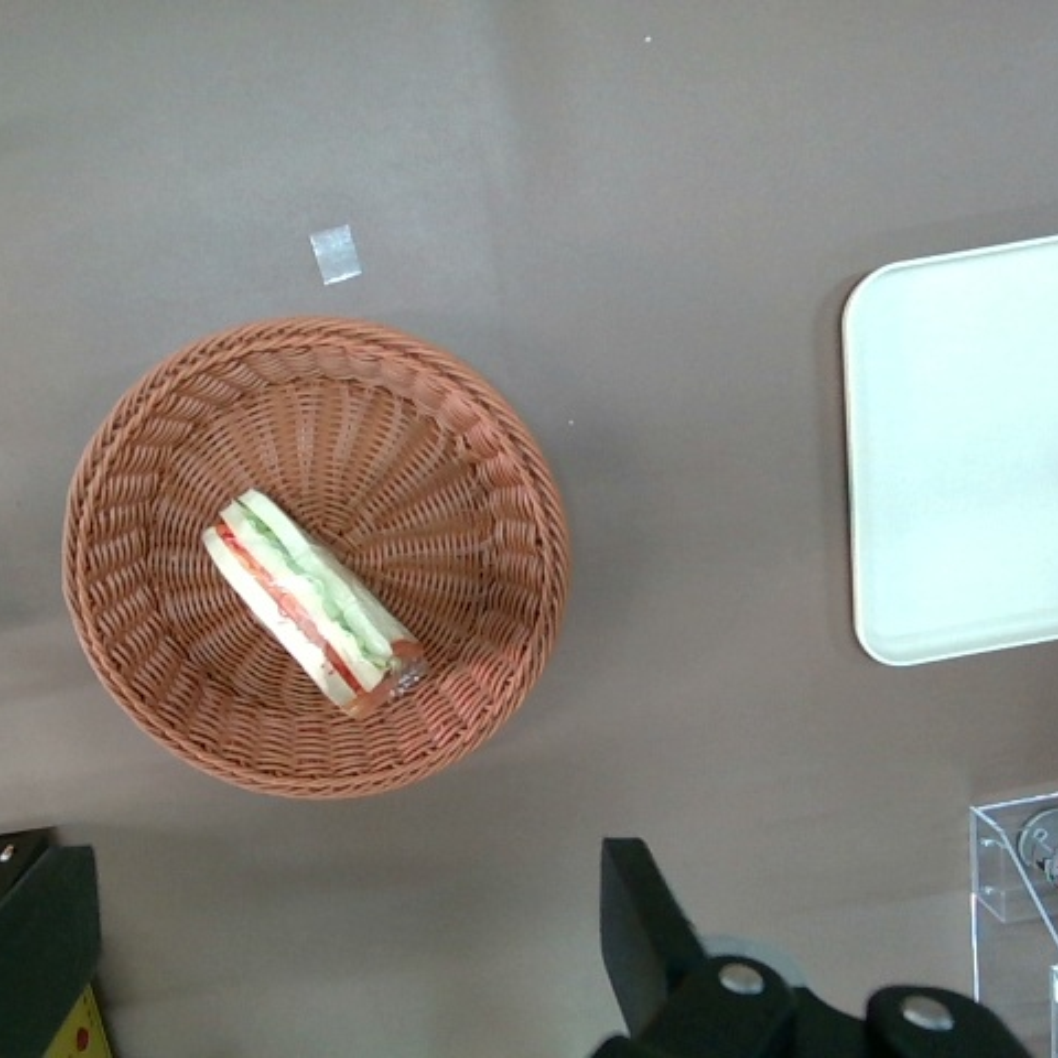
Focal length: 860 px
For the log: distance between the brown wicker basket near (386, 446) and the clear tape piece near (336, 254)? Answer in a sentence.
In the real scene, the brown wicker basket near (386, 446) and the clear tape piece near (336, 254) are separated by 4.7 in, point to point.
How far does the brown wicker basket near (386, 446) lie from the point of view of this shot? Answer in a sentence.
The scene depth at the brown wicker basket near (386, 446) is 20.8 in.
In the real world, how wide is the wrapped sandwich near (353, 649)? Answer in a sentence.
To fit around the wrapped sandwich near (353, 649), the fingers should spread 2.2 in.
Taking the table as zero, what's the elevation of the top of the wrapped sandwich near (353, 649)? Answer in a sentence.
The top of the wrapped sandwich near (353, 649) is 4.9 in above the table.
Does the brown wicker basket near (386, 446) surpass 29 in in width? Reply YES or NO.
NO.
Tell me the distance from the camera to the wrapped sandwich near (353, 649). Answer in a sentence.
The image puts the wrapped sandwich near (353, 649) at a depth of 17.8 in.
